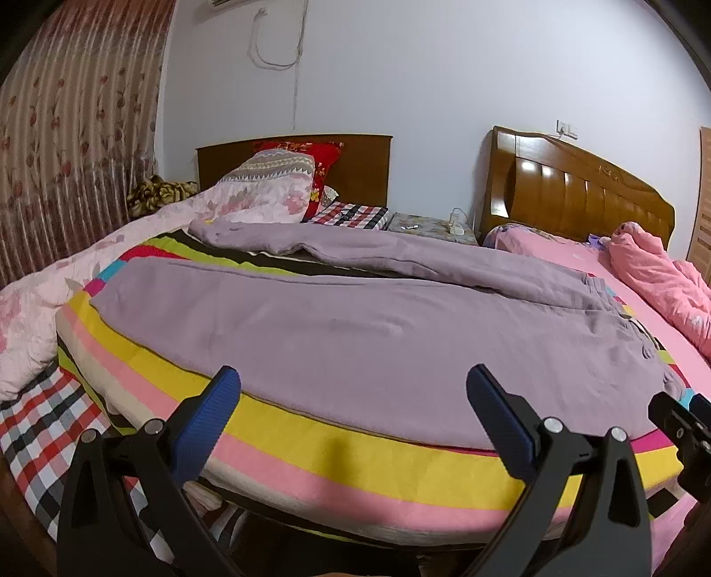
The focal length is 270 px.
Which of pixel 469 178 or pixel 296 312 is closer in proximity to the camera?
pixel 296 312

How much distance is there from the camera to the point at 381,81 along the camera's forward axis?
52.75 inches

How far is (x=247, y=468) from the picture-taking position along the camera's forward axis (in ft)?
0.482

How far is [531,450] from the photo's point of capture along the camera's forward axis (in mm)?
57

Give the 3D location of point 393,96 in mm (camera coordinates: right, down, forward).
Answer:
(251, -1196, 1374)

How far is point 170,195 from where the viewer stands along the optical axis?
161.6cm

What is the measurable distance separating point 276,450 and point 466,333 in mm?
218

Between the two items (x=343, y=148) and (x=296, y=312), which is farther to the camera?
(x=343, y=148)

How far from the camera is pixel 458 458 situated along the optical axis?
157 mm

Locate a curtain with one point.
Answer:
[66, 132]

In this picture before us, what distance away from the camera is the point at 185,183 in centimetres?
177.5

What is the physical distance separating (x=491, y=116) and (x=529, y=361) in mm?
1682

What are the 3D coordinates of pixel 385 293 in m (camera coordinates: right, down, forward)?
(0.040, 0.003, 0.337)

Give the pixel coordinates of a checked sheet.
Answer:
(35,421)

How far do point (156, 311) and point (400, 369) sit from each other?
0.998ft

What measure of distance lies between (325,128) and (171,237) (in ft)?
4.680

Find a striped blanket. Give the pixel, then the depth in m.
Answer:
[355,448], 0.168 m

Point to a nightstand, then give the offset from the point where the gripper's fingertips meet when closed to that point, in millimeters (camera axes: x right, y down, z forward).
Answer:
[426,226], offset (407, -390, 1335)

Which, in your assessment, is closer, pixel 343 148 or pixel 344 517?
pixel 344 517

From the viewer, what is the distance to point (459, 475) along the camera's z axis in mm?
145

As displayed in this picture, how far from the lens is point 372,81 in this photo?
4.439 feet
